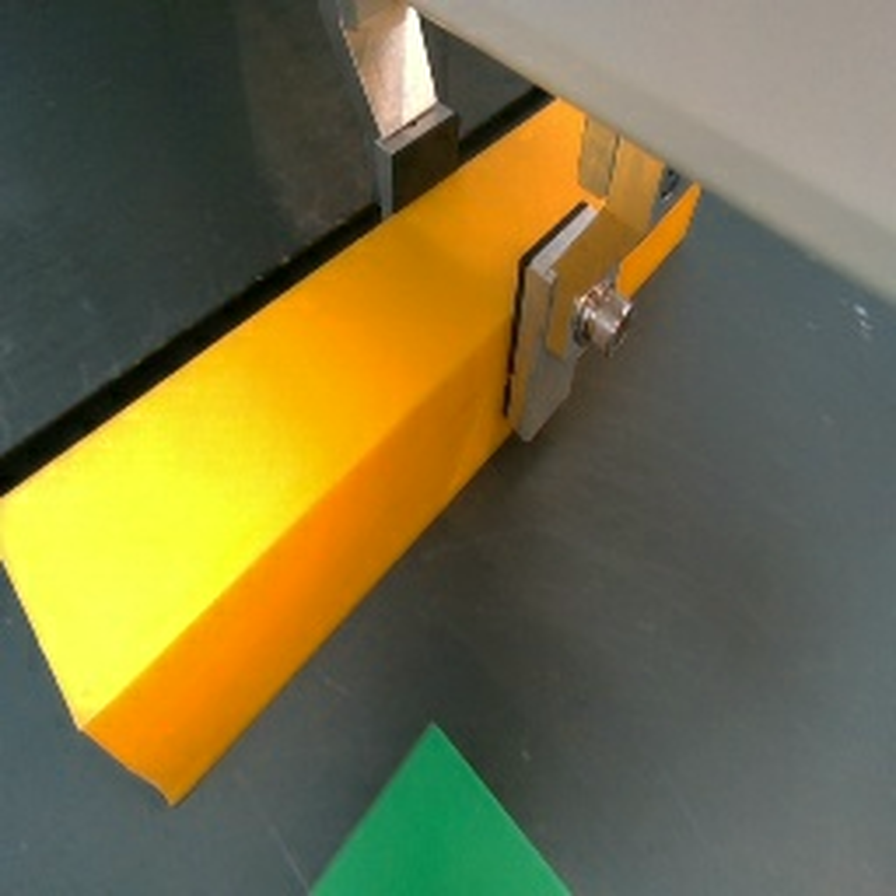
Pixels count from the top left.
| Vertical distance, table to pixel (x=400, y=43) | 60mm |
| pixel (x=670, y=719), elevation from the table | 0mm |
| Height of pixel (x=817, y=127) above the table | 90mm |
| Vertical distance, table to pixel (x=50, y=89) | 48mm |
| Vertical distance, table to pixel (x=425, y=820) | 30mm |
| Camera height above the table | 113mm |
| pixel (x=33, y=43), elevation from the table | 54mm |
